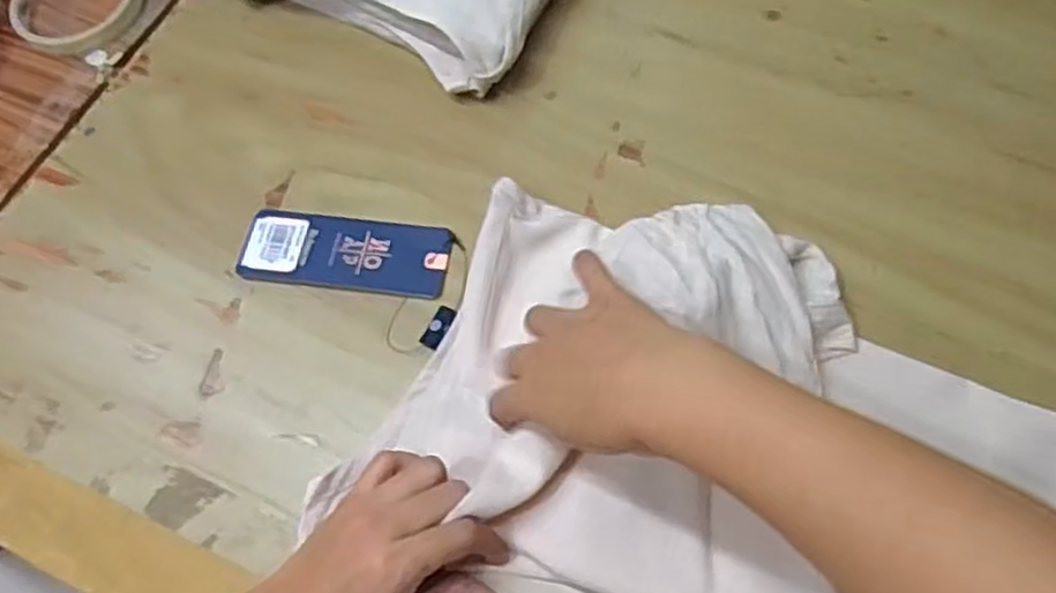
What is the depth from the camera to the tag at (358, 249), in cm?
47.5
